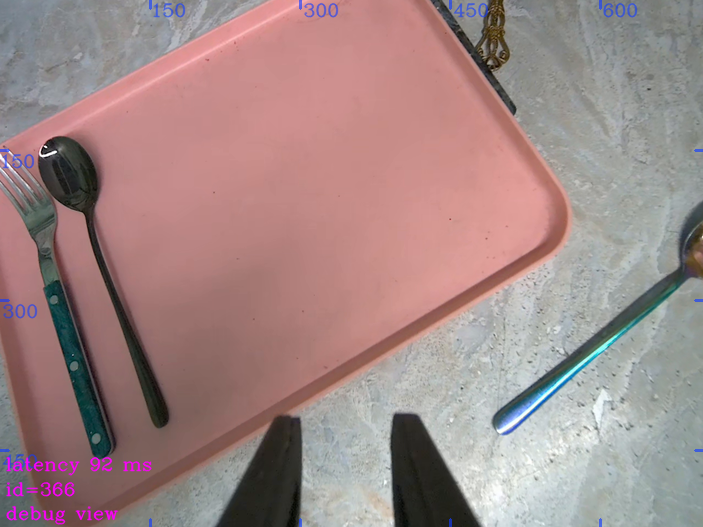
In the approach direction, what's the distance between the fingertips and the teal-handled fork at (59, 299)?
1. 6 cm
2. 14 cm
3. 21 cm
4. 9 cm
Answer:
2.
